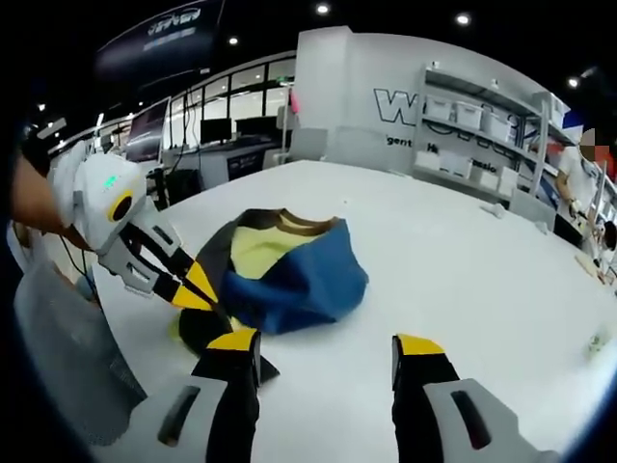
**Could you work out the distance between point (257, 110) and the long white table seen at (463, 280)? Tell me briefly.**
4.24 m

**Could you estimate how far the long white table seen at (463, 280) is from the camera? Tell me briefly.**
Its depth is about 0.30 m.

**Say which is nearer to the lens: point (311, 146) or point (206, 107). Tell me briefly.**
Point (311, 146), I think.

